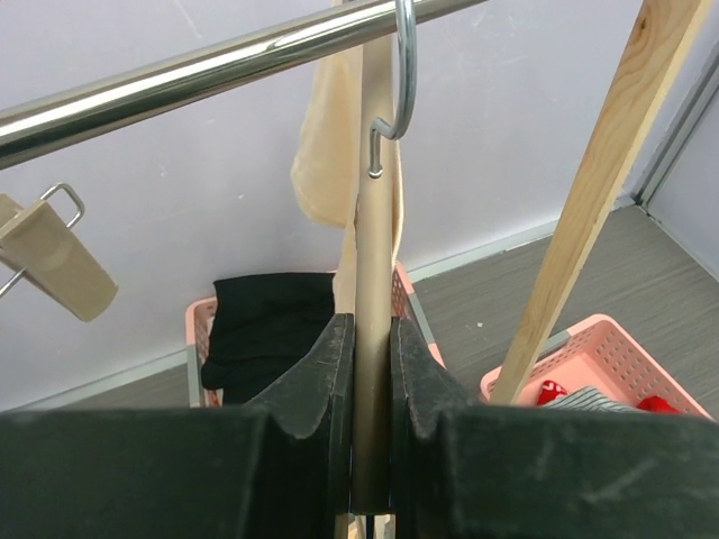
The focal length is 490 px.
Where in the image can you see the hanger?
(375, 225)

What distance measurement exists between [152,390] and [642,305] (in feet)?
2.38

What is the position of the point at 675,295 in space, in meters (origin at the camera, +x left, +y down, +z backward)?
(-0.496, 0.041, -0.739)

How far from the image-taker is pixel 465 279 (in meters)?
0.77

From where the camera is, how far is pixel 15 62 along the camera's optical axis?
0.39m

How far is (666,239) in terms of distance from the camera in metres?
0.81

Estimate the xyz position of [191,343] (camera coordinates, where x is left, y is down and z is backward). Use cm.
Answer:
(20.9, 9.2, -61.0)

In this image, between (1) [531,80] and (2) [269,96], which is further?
(1) [531,80]

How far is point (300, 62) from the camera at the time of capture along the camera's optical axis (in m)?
0.12

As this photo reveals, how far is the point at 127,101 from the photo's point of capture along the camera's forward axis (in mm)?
101

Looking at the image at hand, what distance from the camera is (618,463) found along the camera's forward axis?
32 millimetres

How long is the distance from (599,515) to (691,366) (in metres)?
0.79

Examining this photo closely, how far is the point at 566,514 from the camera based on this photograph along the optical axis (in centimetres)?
3.0

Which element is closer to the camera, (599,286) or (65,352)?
(65,352)

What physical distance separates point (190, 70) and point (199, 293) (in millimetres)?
569

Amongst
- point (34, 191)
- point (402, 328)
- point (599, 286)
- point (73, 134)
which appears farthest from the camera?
point (599, 286)

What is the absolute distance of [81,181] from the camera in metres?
0.48

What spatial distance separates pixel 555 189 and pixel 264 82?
522 mm
